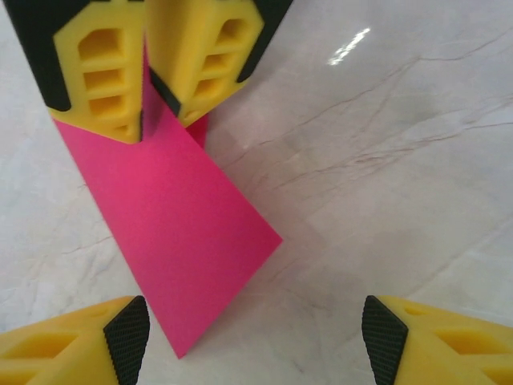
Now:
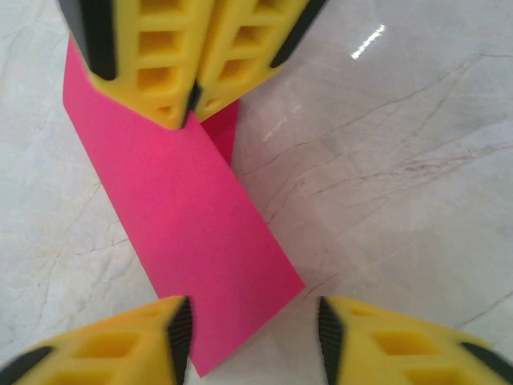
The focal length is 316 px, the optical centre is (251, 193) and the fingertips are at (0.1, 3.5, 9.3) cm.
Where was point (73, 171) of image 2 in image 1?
[58, 175]
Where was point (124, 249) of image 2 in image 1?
[108, 246]
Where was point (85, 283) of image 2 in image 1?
[72, 280]
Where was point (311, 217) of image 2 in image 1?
[275, 208]
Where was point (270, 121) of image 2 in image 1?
[239, 124]
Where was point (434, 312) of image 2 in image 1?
[381, 287]
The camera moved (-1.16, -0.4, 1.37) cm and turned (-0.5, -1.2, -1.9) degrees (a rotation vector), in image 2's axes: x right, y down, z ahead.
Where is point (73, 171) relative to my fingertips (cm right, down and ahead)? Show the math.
Same point in image 1: (58, 175)
Lens distortion: small
With the camera's turn undone = (58, 175) rotated by (0.5, 1.2, 1.9) degrees = (68, 166)
Disparity in x = 68 - 73 = -5 px, too small to triangulate
Estimated depth ≈ 20.1 cm
Right of the camera ≈ -11.5 cm
Down from the camera ≈ -1.4 cm
From the fingertips = (right, down, depth) - fingertips = (-11.5, -1.4, 20.1) - (0.1, 3.5, 9.3) = (-11.6, -4.9, 10.8) cm
If I closed now, would that point be between the fingertips? no
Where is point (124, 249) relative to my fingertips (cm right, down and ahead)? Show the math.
Same point in image 1: (108, 246)
Lens distortion: small
With the camera's turn undone = (108, 246) rotated by (0.5, 1.2, 1.9) degrees = (114, 238)
Disparity in y = 238 - 249 = -11 px
Pixels from centre = 238 - 193 = 45 px
Depth = (focal length × move down - pixels from centre × move ahead) / disparity = (316 × (-0.4) - 45 × 1.37) / (-11) = (-126.4 - 61.65) / (-11) = -188.05 / (-11) = 17.1 cm
Right of the camera = (x - centre x) × depth / focal length = (124 - 251) × 17.1 / 316 = -6.9 cm
Down from the camera = (y - centre y) × depth / focal length = (249 - 193) × 17.1 / 316 = 3.0 cm
From the fingertips = (right, down, depth) - fingertips = (-6.9, 3.0, 17.1) - (0.1, 3.5, 9.3) = (-7.0, -0.5, 7.8) cm
If I closed now, would that point be between the fingertips? no
